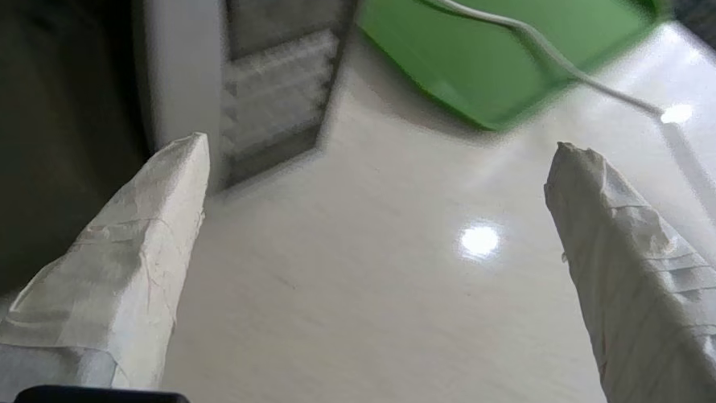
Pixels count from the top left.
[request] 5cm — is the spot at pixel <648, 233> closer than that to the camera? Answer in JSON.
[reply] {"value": false}
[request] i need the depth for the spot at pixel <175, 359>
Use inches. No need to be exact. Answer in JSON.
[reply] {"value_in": 12}
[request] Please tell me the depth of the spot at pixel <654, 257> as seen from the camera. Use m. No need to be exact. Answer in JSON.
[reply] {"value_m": 0.09}
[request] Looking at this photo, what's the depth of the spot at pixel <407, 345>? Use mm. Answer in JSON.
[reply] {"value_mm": 354}
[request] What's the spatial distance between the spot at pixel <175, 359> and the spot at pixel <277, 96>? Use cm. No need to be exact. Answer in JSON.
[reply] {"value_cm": 17}
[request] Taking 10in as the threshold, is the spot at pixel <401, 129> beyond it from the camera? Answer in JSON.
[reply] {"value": true}
